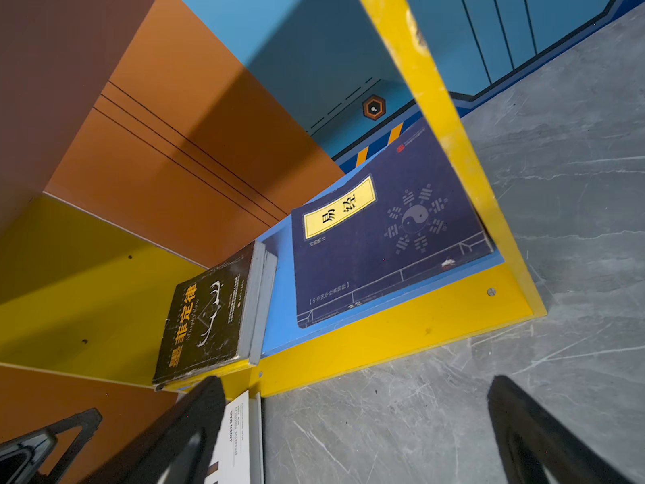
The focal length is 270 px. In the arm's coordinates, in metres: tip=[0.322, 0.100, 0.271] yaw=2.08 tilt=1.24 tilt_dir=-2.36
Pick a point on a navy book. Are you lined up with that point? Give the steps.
Navy book: pixel (394, 227)
Spot straight below the gripper: (522, 438)
Error right in the picture ≈ -0.018 m
Error up in the picture ≈ 0.137 m
Picture right, in the arm's axes = (cos(yaw), sin(yaw)) = (cos(2.08), sin(2.08)) = (-0.487, 0.873)
Picture up, in the arm's axes = (-sin(yaw), cos(yaw)) = (-0.873, -0.487)
Move = error right × picture right + error up × picture up = -0.018 × (-0.487, 0.873) + 0.137 × (-0.873, -0.487) = (-0.111, -0.082) m
Target = tip + move = (0.322, 0.100) + (-0.111, -0.082) = (0.211, 0.018) m
Distance to move = √((-0.111)² + (-0.082)²) = 0.138 m
Lined up (within 0.02 m)? 0.138 ≥ 0.02, so no
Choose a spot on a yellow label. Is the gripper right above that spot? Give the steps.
Yellow label: pixel (329, 215)
Spot straight below the gripper: (522, 438)
Error right in the picture ≈ -0.090 m
Error up in the picture ≈ 0.184 m
Picture right, in the arm's axes = (cos(yaw), sin(yaw)) = (cos(2.08), sin(2.08)) = (-0.487, 0.873)
Picture up, in the arm's axes = (-sin(yaw), cos(yaw)) = (-0.873, -0.487)
Move = error right × picture right + error up × picture up = -0.090 × (-0.487, 0.873) + 0.184 × (-0.873, -0.487) = (-0.117, -0.168) m
Target = tip + move = (0.322, 0.100) + (-0.117, -0.168) = (0.205, -0.068) m
Distance to move = √((-0.117)² + (-0.168)²) = 0.205 m
Lined up (within 0.02 m)? 0.205 ≥ 0.02, so no
